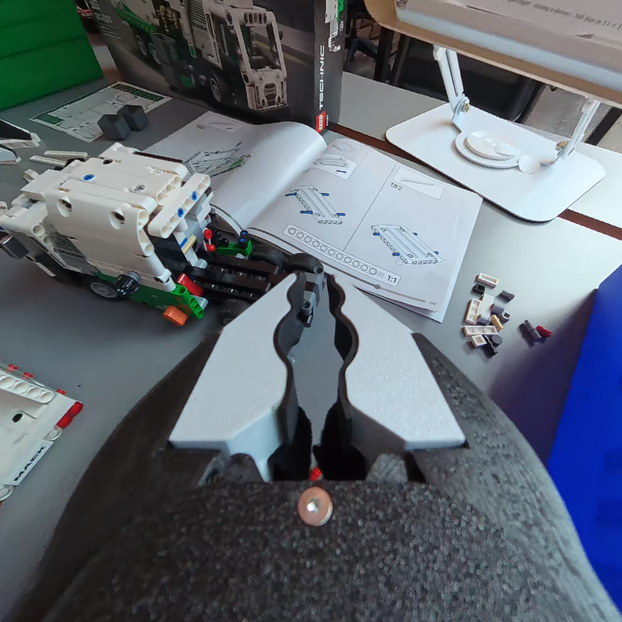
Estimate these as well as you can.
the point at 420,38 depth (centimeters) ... 25.8
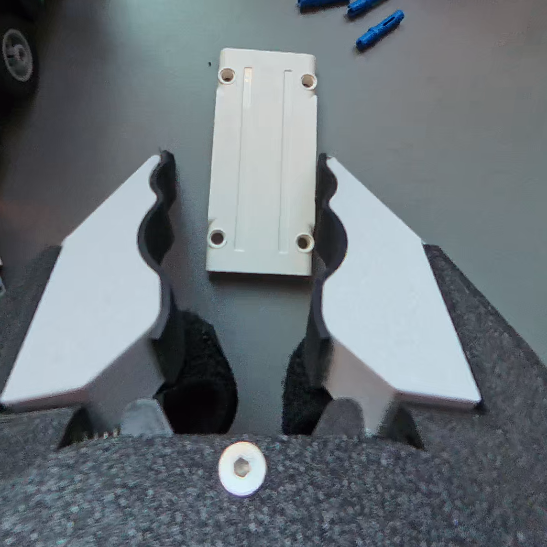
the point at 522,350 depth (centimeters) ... 7.6
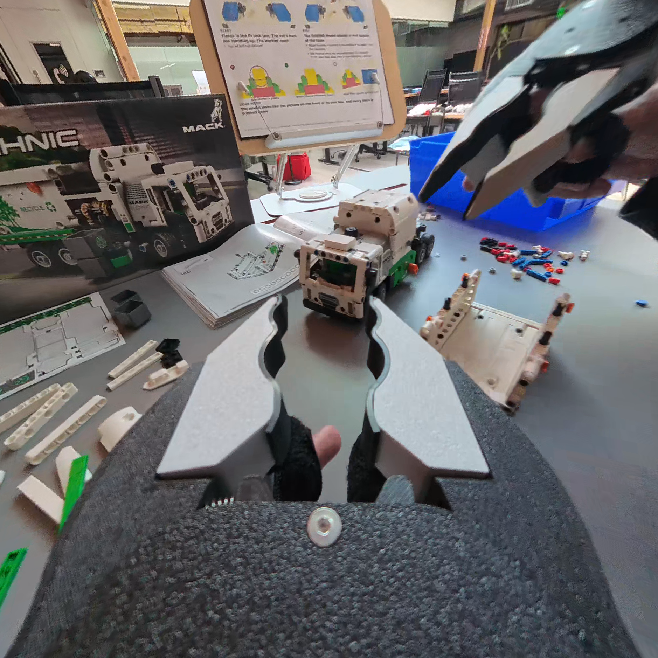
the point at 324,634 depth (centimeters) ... 3.8
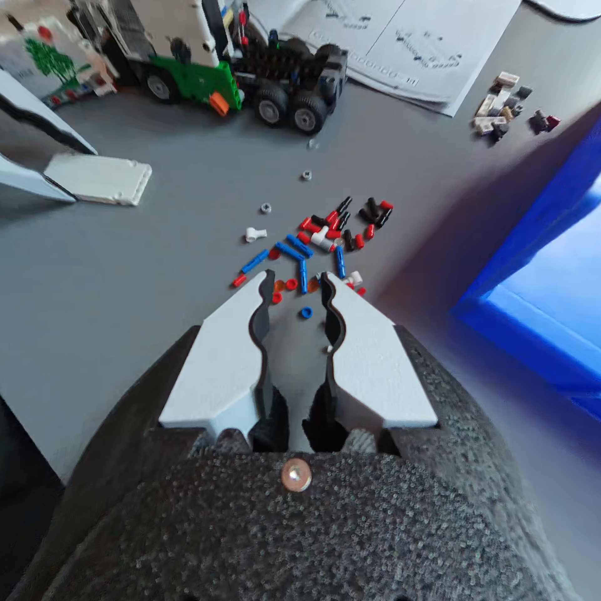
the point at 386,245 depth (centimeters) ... 18.7
